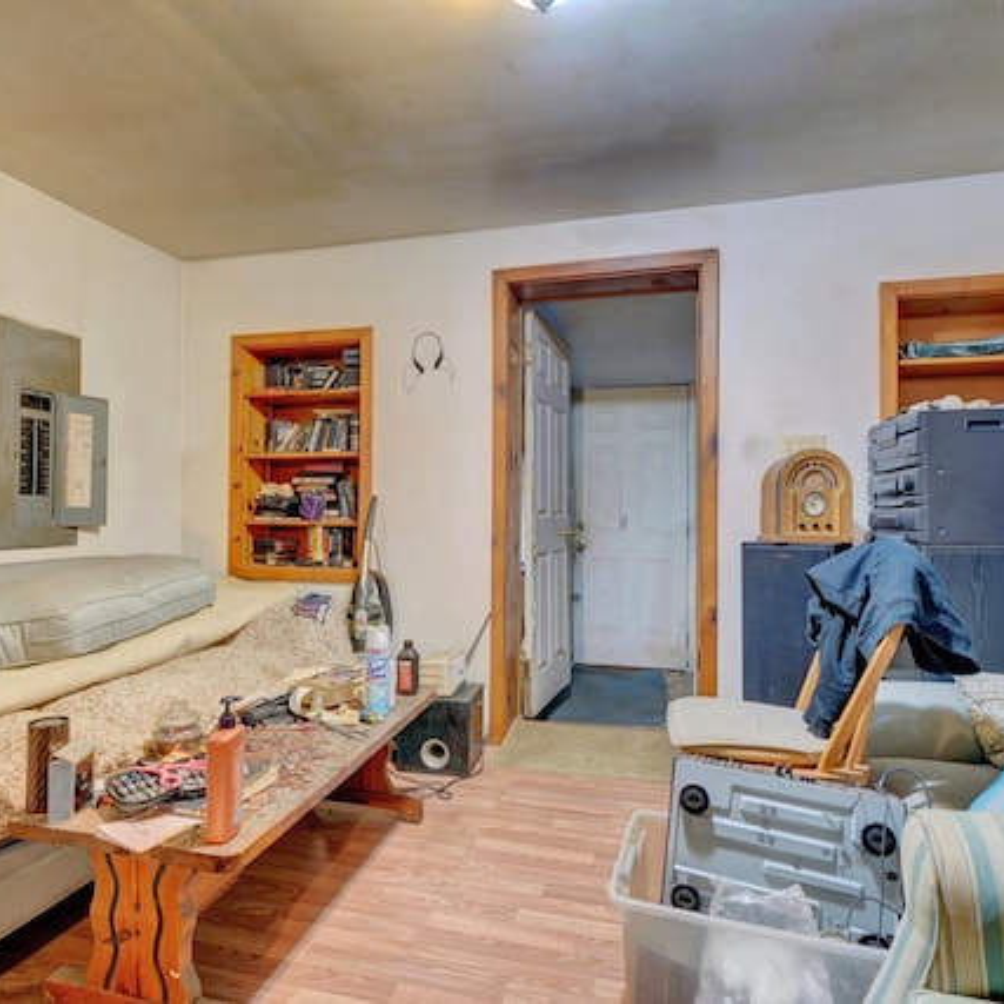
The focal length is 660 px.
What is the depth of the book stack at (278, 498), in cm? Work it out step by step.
Opposite edges: (254, 500), (298, 500)
Real size ~ 23.2 cm
Size in the image = 298 - 254 = 44 px
Depth = focal length * real size / size in the image = 660 * 23.2 / 44 = 348.0 cm
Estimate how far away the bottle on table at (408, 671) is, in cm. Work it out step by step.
Opposite edges: (408, 639), (408, 696)
Real size ~ 20.2 cm
Size in the image = 696 - 639 = 57 px
Depth = focal length * real size / size in the image = 660 * 20.2 / 57 = 233.9 cm
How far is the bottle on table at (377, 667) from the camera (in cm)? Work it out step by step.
Opposite edges: (380, 623), (379, 721)
Real size ~ 29.6 cm
Size in the image = sqrt((380 - 379)**2 + (721 - 623)**2) = 98 px
Depth = focal length * real size / size in the image = 660 * 29.6 / 98 = 199.3 cm
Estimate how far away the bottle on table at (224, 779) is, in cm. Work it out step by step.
Opposite edges: (226, 697), (222, 843)
Real size ~ 27.4 cm
Size in the image = sqrt((226 - 222)**2 + (843 - 697)**2) = 146 px
Depth = focal length * real size / size in the image = 660 * 27.4 / 146 = 123.9 cm
